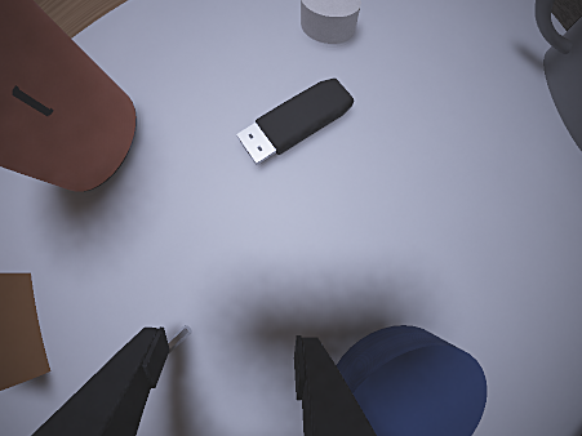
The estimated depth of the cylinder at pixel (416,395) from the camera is 7.2 centimeters.
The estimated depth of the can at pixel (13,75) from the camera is 4.3 centimeters.
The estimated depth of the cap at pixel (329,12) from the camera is 10.0 centimeters.
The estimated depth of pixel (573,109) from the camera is 10.2 centimeters.
